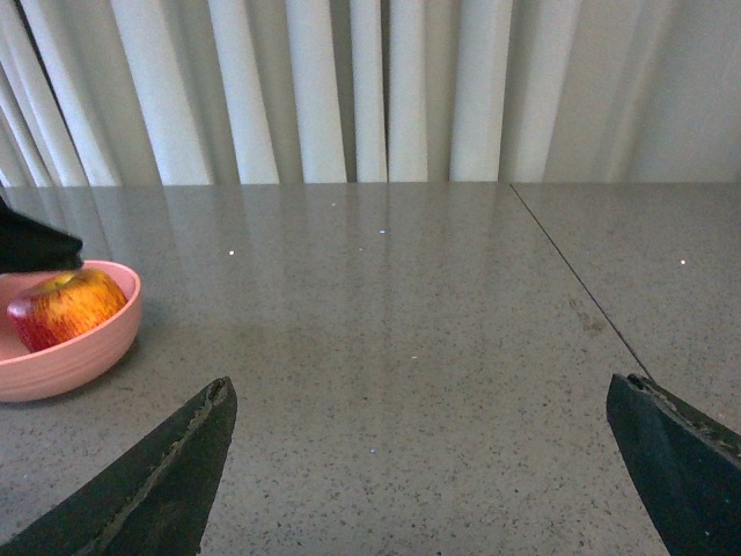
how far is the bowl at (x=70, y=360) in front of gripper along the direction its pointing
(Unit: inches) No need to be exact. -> 6 inches.
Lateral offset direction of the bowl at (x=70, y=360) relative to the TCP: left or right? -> Left.
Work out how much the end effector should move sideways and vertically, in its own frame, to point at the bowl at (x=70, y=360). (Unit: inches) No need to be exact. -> Left by 8 inches, down by 5 inches.
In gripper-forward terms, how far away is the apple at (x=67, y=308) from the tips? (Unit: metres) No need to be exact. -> 0.18 metres.
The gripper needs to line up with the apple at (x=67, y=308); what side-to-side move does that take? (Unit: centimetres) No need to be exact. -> Left by 21 centimetres.
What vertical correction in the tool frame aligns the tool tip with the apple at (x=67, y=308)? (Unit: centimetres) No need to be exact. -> Down by 10 centimetres.
